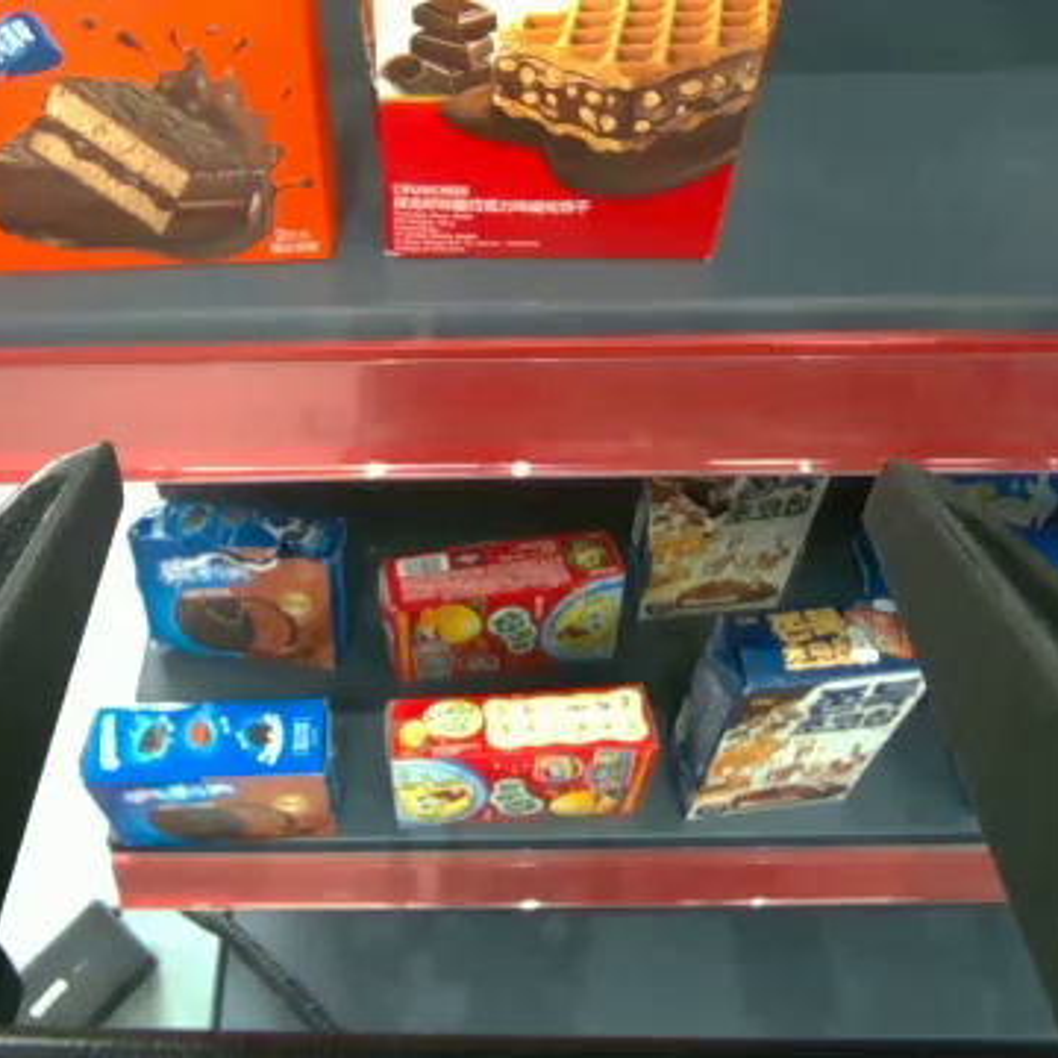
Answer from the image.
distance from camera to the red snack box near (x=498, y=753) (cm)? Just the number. 52.9
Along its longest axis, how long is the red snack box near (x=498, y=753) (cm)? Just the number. 14.3
